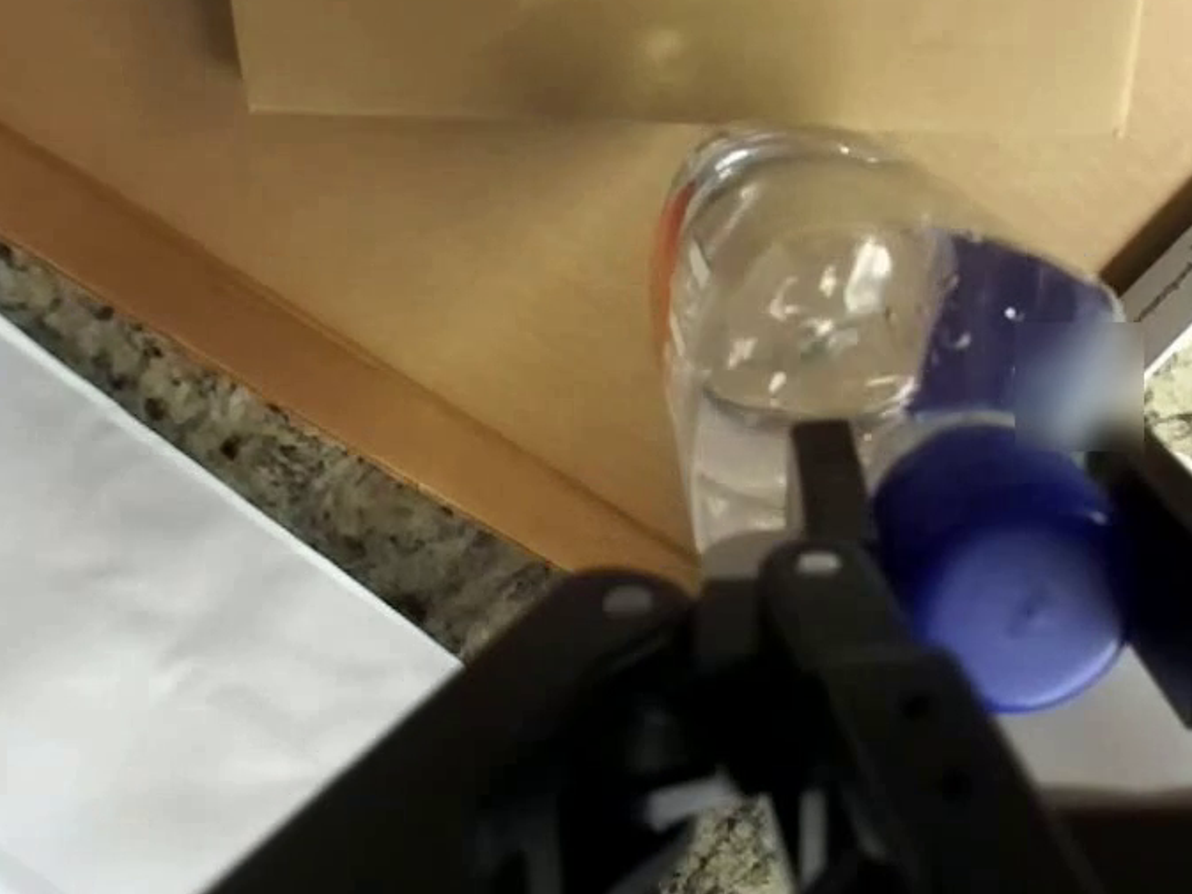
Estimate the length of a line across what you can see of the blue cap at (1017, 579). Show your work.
Physical size ≈ 3.5 cm
Endpoints: (944, 432), (1075, 693)
Apparent size = √((1075 - 944)² + (693 - 432)²) = 292 px
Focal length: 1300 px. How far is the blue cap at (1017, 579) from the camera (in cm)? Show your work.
Depth = focal length · physical size / apparent size = 1300 · 3.5 / 292 = 15.6 cm
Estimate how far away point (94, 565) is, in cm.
31.4
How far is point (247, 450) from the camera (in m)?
0.415
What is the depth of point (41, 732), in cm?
26.9
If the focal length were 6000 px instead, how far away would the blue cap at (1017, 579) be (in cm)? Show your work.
Depth = focal length · physical size / apparent size = 6000 · 3.5 / 292 = 71.9 cm
